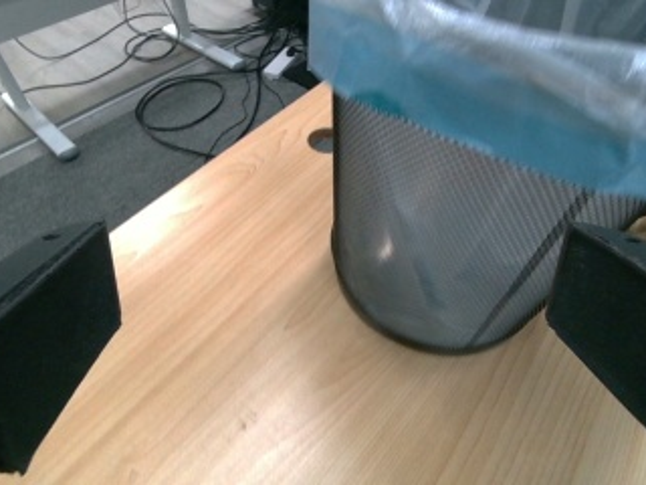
1. How far does the bin located at (x=473, y=251) lie from the point of view of this shot? Use a full sentence.
In this image, the depth of the bin located at (x=473, y=251) is roughly 25.9 cm.
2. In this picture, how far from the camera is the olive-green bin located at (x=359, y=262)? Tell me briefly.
There isn't an olive-green bin in this view.
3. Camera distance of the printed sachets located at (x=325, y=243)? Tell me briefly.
I can't see the printed sachets here.
4. is the surface at (x=481, y=241) nearer to camera compared to the surface at (x=126, y=114)
Yes
